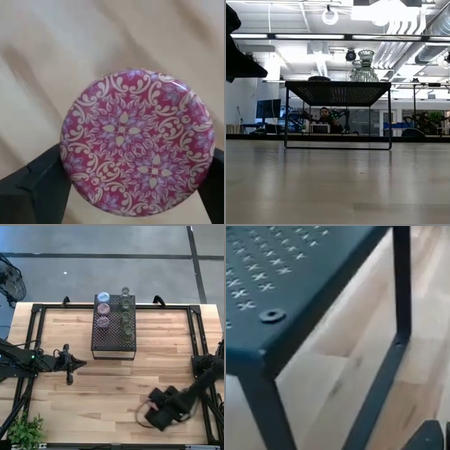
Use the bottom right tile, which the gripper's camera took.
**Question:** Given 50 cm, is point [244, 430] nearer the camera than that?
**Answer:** Yes.

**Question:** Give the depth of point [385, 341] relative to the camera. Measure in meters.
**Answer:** 0.366 m.

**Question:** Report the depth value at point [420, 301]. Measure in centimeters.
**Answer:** 42.2 cm.

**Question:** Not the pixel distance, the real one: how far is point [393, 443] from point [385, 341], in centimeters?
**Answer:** 12.3 cm.

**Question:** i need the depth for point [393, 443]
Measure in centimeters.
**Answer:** 26.6 cm.

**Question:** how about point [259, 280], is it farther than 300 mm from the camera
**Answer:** No.

